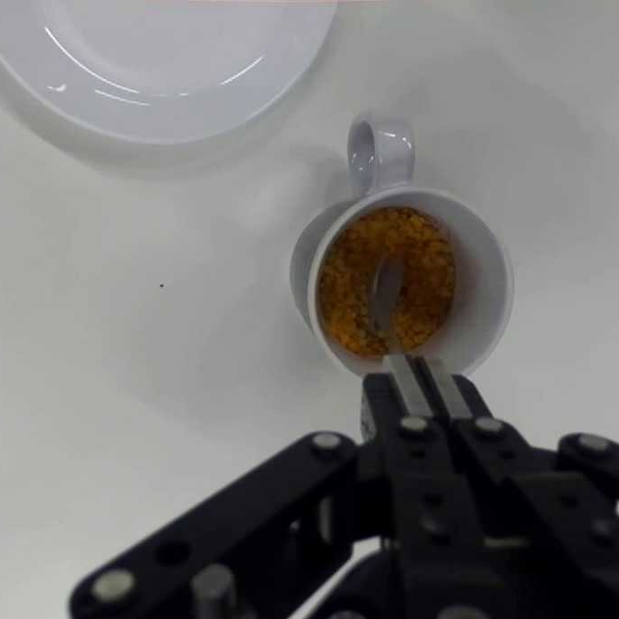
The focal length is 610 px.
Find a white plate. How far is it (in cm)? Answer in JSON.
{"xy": [157, 70], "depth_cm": 32.2}
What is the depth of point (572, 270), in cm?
36.6
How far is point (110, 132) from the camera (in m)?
0.32
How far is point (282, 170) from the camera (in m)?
0.34
